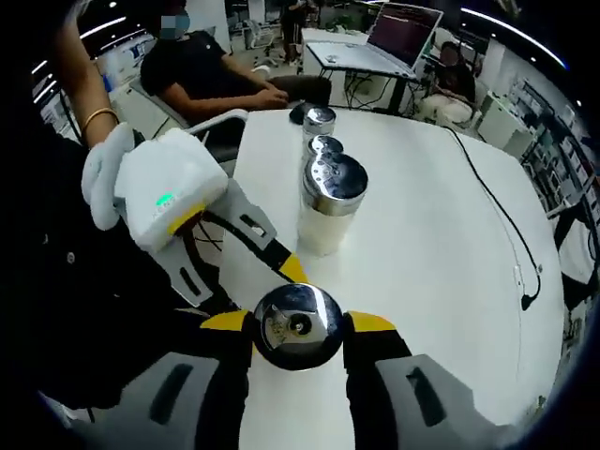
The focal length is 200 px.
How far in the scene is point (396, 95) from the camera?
1.847 ft

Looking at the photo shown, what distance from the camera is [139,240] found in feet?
0.247

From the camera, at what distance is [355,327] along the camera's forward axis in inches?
3.41

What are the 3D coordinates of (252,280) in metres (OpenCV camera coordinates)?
(-0.055, 0.069, 0.233)

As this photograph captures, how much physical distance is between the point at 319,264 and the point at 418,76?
6.560 feet

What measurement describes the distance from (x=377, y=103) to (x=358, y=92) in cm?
36.0

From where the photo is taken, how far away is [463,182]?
32.5cm

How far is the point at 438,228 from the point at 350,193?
0.234 m

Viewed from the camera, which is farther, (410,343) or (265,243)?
(410,343)

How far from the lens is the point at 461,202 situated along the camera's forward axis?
0.296m

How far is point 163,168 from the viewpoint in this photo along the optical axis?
8.1 cm

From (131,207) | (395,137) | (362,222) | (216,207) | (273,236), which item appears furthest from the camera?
(395,137)

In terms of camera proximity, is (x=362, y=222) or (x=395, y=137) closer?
(x=362, y=222)

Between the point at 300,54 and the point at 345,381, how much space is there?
388.5 cm

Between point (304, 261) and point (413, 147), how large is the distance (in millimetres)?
358

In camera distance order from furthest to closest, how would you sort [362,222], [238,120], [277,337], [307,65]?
[307,65] > [238,120] > [362,222] > [277,337]

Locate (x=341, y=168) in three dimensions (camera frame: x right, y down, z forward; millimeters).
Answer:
(37, -47, 156)

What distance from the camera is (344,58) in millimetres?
380

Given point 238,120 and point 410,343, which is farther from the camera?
point 238,120

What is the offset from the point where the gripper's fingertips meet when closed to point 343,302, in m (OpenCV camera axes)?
(0.044, 0.038, 0.093)

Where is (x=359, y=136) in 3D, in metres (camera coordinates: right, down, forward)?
(0.131, -0.186, 0.373)

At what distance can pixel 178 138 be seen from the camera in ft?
0.318

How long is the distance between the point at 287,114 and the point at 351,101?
181.0 cm

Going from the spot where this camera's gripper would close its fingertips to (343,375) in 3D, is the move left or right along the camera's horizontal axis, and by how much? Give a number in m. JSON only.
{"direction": "right", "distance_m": 0.043}

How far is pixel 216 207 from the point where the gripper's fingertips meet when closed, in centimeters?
10.5

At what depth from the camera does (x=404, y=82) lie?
49.6 centimetres

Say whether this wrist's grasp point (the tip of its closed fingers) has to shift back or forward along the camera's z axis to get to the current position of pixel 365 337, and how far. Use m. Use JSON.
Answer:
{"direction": "back", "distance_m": 0.052}
